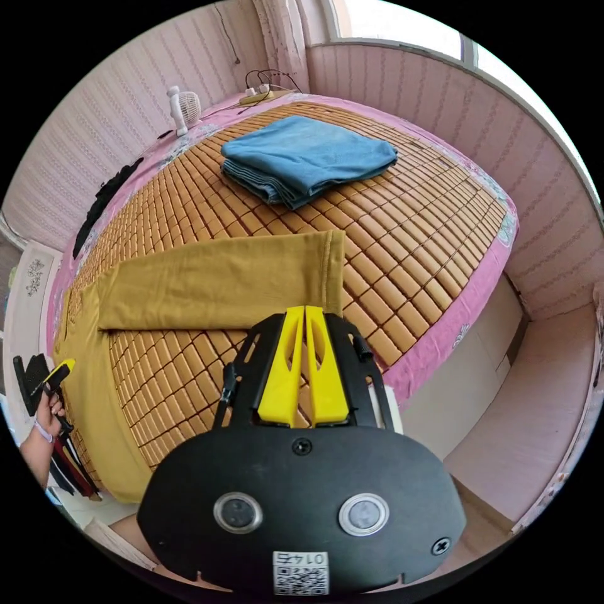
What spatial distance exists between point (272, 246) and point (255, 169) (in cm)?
14.9

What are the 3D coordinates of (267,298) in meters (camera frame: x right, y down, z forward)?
(-0.042, -0.011, 0.205)

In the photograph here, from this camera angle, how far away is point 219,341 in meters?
0.200

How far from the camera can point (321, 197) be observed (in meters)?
0.232

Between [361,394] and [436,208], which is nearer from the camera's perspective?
[361,394]

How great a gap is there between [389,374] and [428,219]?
22.6 cm

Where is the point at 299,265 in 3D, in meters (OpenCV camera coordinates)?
(-0.004, -0.051, 0.207)

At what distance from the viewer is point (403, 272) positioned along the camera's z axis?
188 millimetres

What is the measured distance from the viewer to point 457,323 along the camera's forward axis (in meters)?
0.169

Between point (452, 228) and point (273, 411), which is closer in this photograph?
point (273, 411)

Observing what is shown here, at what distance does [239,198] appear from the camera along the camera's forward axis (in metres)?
0.259

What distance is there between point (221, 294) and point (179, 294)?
0.079 m

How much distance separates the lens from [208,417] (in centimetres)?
17.8

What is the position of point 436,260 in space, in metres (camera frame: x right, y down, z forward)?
(0.175, -0.062, 0.186)

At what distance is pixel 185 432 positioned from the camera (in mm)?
173

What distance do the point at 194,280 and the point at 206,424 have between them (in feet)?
0.651

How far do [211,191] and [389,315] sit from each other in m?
0.380

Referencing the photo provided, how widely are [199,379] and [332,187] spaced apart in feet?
1.090

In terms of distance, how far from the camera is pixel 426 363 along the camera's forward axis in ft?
0.548

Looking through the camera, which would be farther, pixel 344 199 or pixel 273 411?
pixel 344 199

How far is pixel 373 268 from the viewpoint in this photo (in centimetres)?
19.4
